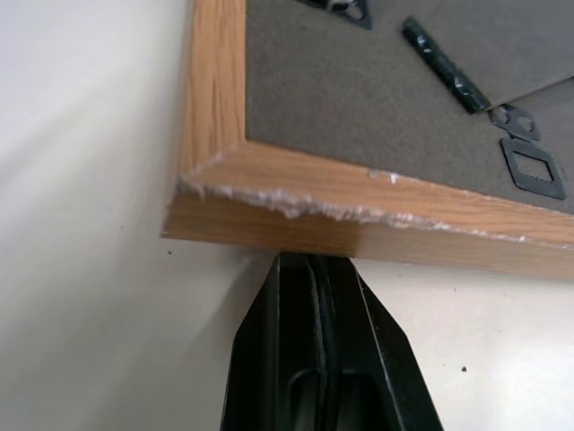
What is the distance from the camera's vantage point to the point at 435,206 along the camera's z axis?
63 millimetres

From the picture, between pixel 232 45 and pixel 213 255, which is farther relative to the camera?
pixel 213 255

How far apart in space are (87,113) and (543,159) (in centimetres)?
14.4

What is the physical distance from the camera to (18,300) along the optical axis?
0.08 meters

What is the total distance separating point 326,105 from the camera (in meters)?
0.08

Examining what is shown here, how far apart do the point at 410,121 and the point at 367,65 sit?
18mm

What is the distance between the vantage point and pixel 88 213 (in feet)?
0.31

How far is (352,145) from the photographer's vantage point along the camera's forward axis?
0.08m

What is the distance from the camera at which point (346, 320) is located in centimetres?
6.5

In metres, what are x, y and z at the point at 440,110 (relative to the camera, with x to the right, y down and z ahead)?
(0.045, -0.029, 0.099)

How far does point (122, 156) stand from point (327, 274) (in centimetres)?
7.2

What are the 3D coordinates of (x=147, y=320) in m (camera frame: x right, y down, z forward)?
(-0.034, 0.026, 0.089)

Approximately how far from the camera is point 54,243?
0.09 meters

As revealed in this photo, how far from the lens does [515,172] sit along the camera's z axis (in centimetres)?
10.2

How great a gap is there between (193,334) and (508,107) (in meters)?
0.12

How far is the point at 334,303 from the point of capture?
0.224ft

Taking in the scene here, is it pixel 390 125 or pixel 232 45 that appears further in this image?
pixel 390 125

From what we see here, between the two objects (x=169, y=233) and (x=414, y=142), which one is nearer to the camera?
(x=169, y=233)

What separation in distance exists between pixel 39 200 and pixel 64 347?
0.04 m

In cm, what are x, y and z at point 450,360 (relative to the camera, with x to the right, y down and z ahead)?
(5.3, 4.5, 11.0)
